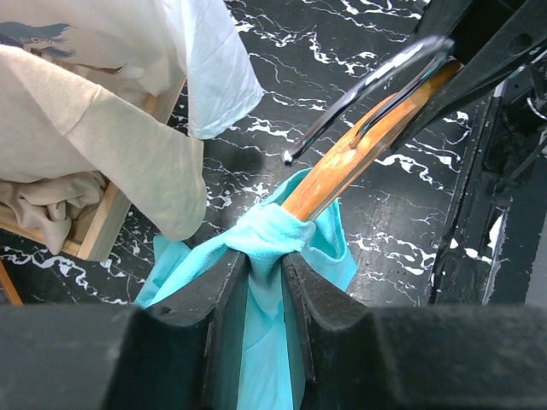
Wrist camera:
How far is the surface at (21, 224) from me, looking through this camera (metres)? 0.410 metres
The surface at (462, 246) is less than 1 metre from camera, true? yes
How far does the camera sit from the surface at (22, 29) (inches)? 11.6 inches
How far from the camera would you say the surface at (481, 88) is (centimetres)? 17.9 centimetres
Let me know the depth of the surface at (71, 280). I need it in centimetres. 48.7 centimetres
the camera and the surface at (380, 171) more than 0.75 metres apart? no
